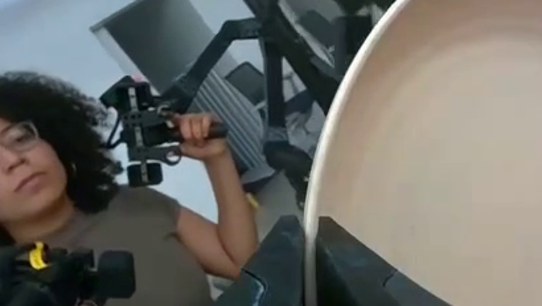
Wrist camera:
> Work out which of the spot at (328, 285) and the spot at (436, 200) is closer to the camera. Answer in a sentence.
The spot at (328, 285) is closer.
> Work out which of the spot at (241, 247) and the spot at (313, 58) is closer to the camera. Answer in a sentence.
The spot at (313, 58) is closer.
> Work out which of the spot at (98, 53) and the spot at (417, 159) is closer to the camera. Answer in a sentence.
The spot at (417, 159) is closer.
